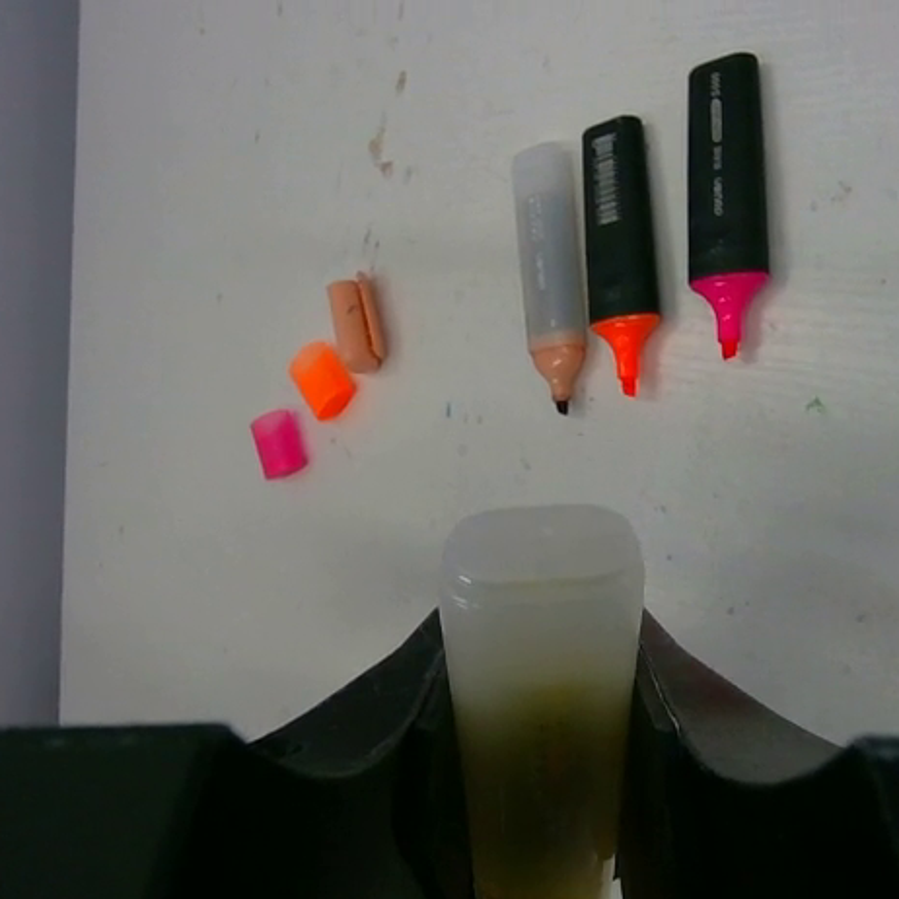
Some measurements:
For the orange cap at [325, 384] and the highlighter at [726, 205], whose distance to the camera is larger?
Answer: The orange cap
Quick question, how long is the highlighter at [726, 205] in centimeters? No need to be exact. Say it as you would aloud.
Answer: Ten centimetres
is the highlighter at [726, 205] thinner than 4 centimetres across
Answer yes or no.
Answer: Yes
